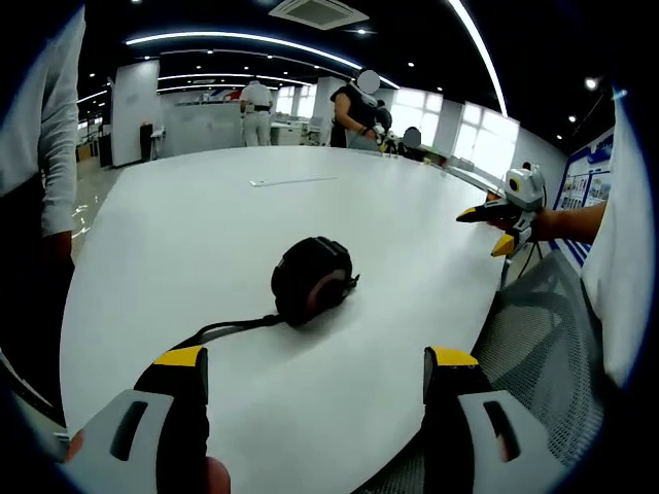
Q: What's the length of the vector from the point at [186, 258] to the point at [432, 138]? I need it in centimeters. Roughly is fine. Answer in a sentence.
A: I'd say 630 cm.
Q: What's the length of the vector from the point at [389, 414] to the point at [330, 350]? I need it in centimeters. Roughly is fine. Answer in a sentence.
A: I'd say 9 cm.
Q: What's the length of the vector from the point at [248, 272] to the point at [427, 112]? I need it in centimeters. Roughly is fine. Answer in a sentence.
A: I'd say 647 cm.
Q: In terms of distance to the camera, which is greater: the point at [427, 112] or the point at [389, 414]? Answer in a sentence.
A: The point at [427, 112] lies farther out.
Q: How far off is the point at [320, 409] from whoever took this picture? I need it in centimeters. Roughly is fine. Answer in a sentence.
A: The camera is 15 cm from the point at [320, 409].
